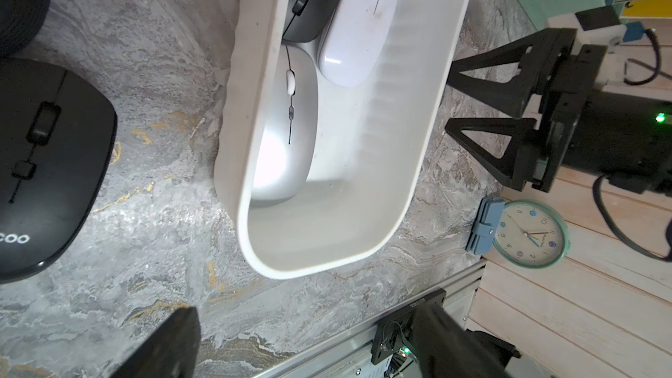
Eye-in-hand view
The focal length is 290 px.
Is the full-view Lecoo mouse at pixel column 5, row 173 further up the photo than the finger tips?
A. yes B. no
A.
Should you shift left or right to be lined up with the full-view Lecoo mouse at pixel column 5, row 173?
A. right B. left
B.
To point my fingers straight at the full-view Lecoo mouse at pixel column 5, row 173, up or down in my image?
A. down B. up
B.
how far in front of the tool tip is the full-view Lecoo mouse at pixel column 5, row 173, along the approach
4 centimetres
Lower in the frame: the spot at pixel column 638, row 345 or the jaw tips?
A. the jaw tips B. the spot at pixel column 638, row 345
B.
